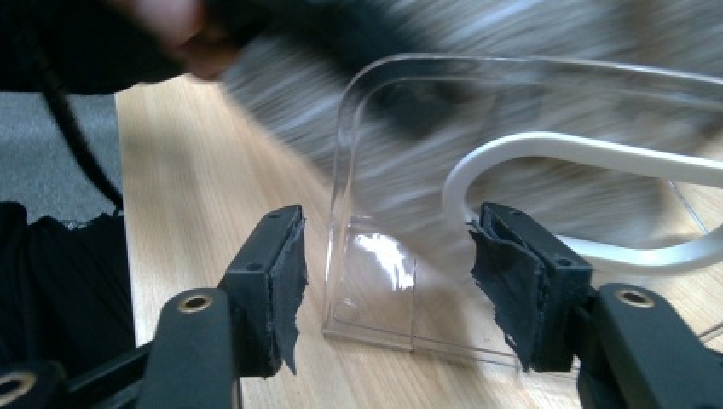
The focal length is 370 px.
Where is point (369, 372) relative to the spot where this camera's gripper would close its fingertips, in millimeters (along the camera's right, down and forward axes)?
(-5, 74, 64)

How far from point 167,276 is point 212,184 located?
0.074 meters

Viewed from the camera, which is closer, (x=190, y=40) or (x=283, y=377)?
(x=190, y=40)

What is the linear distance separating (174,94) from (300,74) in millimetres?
262

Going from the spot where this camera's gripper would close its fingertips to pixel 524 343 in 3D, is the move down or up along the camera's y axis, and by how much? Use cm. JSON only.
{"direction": "down", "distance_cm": 2.3}

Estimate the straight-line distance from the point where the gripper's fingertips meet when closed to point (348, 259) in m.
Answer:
0.113

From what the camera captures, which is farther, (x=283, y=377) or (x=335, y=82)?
(x=283, y=377)

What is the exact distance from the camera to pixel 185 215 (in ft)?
0.757

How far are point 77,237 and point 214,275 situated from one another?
16.4 cm

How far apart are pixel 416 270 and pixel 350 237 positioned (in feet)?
0.149

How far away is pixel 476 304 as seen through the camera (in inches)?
8.23

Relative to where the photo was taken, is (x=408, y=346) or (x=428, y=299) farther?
(x=428, y=299)

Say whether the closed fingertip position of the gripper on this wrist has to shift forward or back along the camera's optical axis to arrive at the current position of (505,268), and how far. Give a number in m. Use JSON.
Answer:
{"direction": "back", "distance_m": 0.026}

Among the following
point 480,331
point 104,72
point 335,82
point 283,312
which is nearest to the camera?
point 283,312

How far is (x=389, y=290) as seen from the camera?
20.9cm

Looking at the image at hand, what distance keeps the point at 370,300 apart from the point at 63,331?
0.679ft

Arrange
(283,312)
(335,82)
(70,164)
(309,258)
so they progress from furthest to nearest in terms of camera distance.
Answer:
(70,164) → (309,258) → (335,82) → (283,312)

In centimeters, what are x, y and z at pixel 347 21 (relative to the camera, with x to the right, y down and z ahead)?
(-0.4, -4.9, 10.0)

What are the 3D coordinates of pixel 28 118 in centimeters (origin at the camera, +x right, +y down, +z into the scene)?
(-112.3, -29.0, 124.3)

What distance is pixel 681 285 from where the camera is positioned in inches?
9.27

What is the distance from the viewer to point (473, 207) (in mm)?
133

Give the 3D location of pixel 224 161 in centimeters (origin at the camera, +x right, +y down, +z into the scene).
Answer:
(-10.0, -3.2, 27.0)

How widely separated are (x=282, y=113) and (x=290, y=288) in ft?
0.206

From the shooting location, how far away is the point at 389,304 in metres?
0.203

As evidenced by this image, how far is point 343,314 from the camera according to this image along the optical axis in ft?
0.642

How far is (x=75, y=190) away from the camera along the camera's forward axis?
3.463ft

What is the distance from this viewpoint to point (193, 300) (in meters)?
0.066
